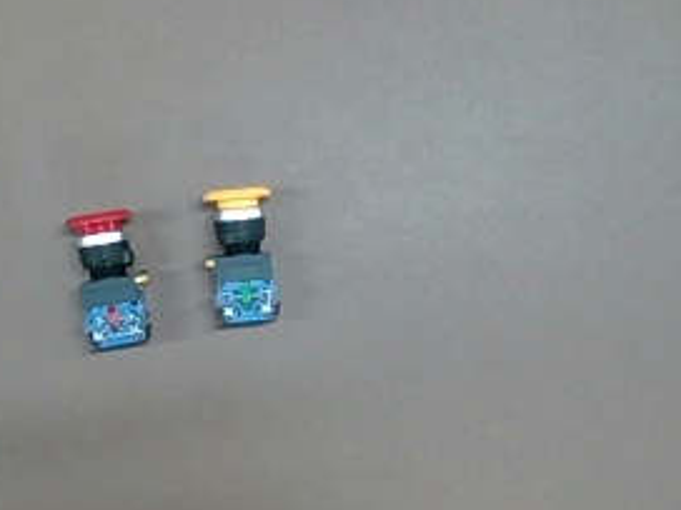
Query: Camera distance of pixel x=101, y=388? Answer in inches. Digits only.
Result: 22.4
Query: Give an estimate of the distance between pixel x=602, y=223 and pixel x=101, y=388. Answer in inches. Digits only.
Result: 12.4
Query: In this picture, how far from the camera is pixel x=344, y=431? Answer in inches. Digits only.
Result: 22.9
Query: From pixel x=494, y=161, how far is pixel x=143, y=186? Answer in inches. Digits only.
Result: 8.1
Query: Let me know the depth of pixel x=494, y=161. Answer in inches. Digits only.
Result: 23.2
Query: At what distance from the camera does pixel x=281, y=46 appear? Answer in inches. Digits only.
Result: 22.9
